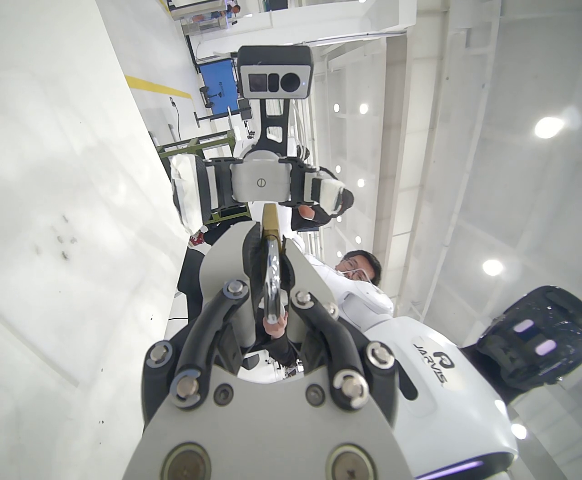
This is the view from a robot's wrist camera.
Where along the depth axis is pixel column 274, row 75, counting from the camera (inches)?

7.5

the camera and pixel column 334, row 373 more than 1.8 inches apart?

yes

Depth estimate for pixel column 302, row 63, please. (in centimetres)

18.3

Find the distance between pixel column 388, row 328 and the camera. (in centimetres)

43.6

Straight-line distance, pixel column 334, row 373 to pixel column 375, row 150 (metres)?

5.126

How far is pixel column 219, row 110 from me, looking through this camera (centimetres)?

480.7

